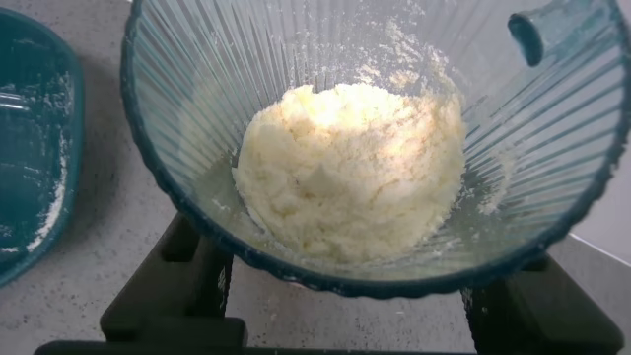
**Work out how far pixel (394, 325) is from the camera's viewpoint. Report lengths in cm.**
34.6 centimeters

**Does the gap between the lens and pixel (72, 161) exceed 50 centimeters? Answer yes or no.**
no

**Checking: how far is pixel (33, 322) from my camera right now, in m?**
0.235 meters

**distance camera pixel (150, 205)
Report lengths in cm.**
29.6 centimeters

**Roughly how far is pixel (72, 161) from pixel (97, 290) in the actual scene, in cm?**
11.3 centimeters

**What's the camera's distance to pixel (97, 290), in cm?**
25.7 centimeters

